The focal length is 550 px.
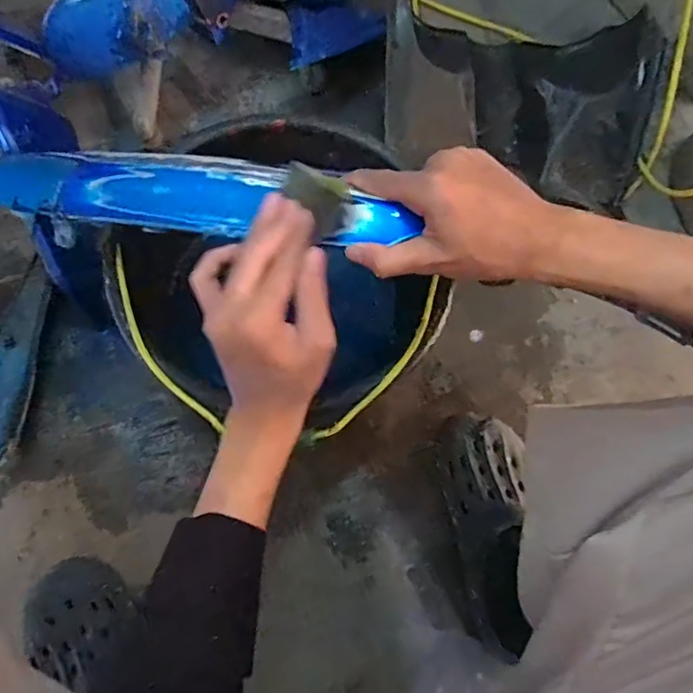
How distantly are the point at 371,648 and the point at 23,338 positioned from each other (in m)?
0.604

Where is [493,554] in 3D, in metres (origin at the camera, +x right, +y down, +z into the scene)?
(0.166, 0.239, 0.668)

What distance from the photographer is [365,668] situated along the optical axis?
675 mm

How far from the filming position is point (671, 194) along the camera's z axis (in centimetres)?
84.7

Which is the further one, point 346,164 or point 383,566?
point 383,566

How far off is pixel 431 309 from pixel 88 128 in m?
0.656

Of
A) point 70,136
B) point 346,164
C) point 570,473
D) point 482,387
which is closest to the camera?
point 570,473

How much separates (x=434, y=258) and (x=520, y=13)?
0.917 m

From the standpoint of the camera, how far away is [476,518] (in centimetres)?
68.0

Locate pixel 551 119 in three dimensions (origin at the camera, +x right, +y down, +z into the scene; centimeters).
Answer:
(30.9, -34.8, 85.7)

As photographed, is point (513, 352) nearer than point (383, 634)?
No

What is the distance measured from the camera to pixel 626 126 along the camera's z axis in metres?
0.871

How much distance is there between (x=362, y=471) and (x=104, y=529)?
1.087ft

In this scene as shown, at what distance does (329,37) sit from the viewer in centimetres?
77.2

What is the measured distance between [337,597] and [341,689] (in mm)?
96

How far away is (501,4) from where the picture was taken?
3.502 feet

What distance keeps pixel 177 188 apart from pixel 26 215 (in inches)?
10.25

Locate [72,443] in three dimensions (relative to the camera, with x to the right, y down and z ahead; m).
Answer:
(-0.355, 0.126, 0.692)

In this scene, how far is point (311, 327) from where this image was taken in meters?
0.378

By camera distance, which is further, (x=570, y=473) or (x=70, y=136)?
(x=70, y=136)

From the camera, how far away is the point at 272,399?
0.383m

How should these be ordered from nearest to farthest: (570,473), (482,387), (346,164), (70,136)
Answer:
(570,473)
(346,164)
(70,136)
(482,387)

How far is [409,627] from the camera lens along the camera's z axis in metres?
0.690
